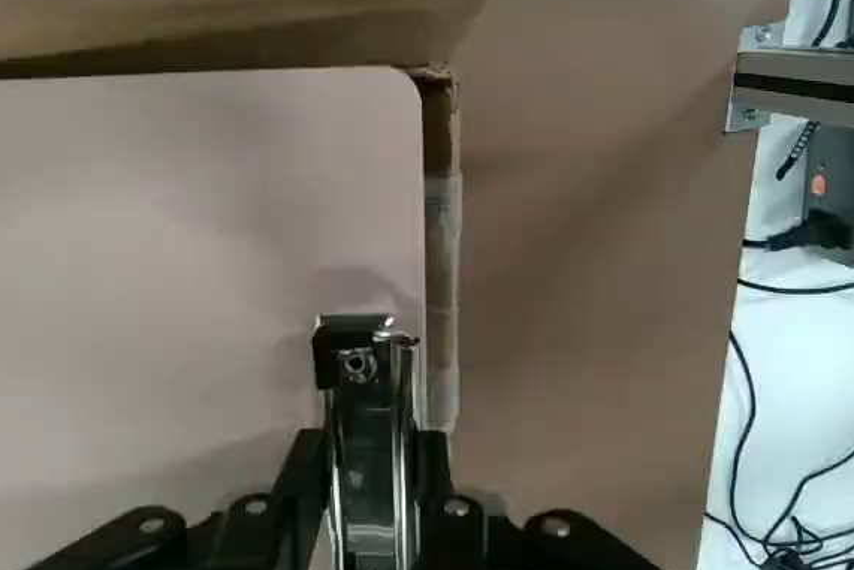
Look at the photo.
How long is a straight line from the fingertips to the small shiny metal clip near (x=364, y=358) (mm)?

37 millimeters

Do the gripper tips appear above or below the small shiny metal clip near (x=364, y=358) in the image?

below

